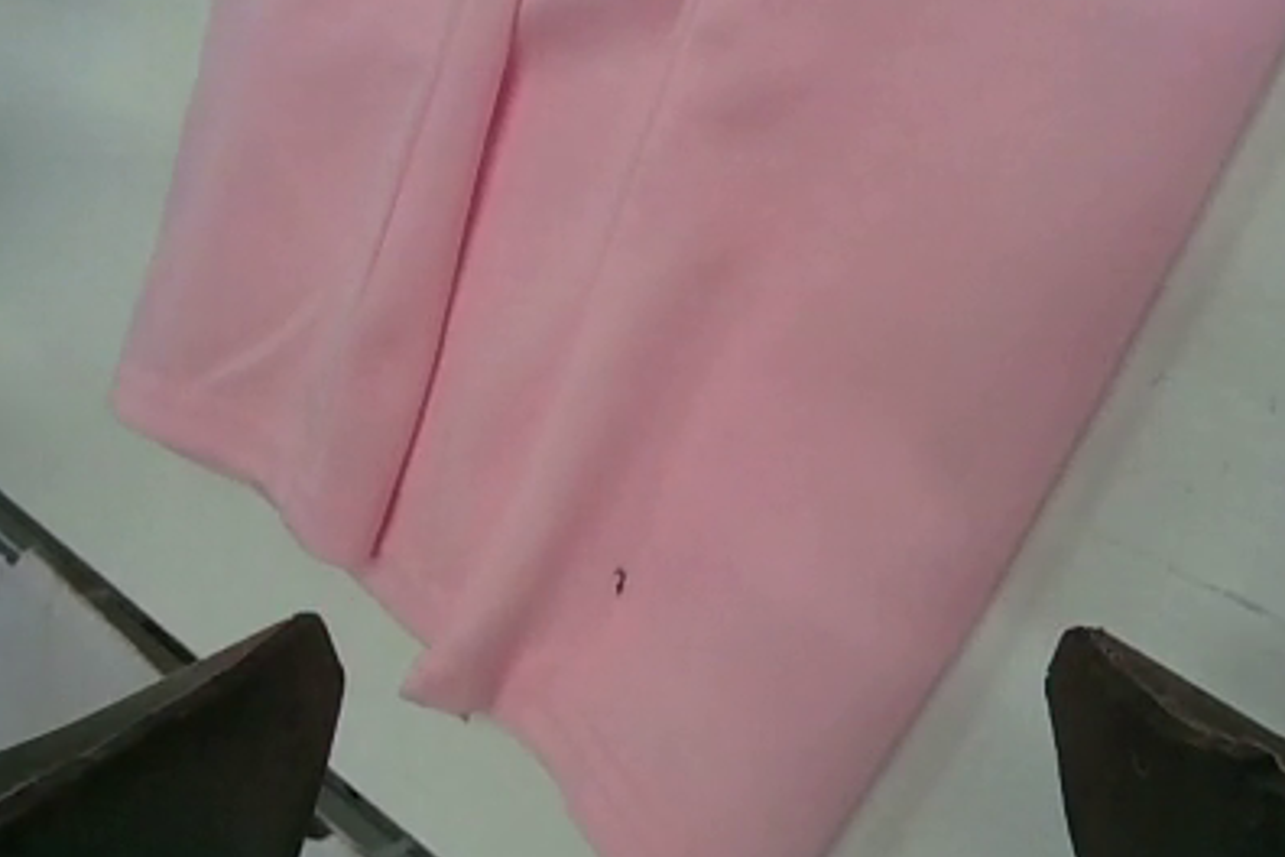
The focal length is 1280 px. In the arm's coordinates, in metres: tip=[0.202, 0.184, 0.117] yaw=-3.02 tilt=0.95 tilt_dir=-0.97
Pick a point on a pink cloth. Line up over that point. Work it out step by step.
Pink cloth: at (718, 118)
Where the gripper would land: (1011, 565)
Gap right in the image ≈ -0.060 m
Gap up in the image ≈ 0.086 m
Image right, in the arm's axes = (cos(yaw), sin(yaw)) = (cos(-3.02), sin(-3.02)) = (-0.993, -0.121)
Image up, in the arm's axes = (-sin(yaw), cos(yaw)) = (0.121, -0.993)
Move = gap right * image right + gap up * image up = -0.060 * (-0.993, -0.121) + 0.086 * (0.121, -0.993) = (0.070, -0.078) m
Target = tip + move = (0.202, 0.184) + (0.070, -0.078) = (0.272, 0.106) m
Length of the move = sqrt(0.070^2 + (-0.078)^2) = 0.105 m
Lined up already (within 0.02 m)? 0.105 >= 0.02, so no
